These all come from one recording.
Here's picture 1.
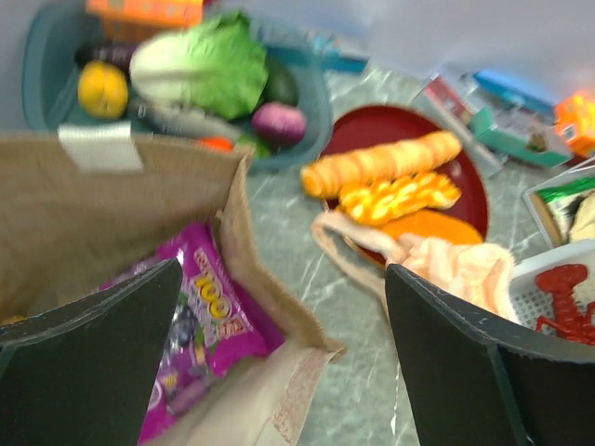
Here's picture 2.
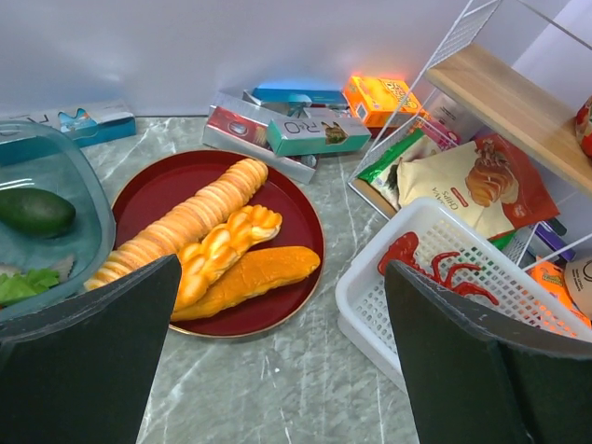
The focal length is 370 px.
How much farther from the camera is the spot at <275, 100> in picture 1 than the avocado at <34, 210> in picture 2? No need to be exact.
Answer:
10 cm.
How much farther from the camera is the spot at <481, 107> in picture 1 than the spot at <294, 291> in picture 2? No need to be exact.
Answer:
14 cm.
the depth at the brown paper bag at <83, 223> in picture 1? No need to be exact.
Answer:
About 29 cm.
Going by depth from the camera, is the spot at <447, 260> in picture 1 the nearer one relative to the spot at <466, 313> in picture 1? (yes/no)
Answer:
No.
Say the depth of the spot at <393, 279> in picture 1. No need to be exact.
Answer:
About 14 cm.
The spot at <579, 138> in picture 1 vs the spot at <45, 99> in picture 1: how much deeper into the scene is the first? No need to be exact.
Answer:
About 24 cm.
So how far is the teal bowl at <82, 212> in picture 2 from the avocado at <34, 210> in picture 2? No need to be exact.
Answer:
About 6 cm.
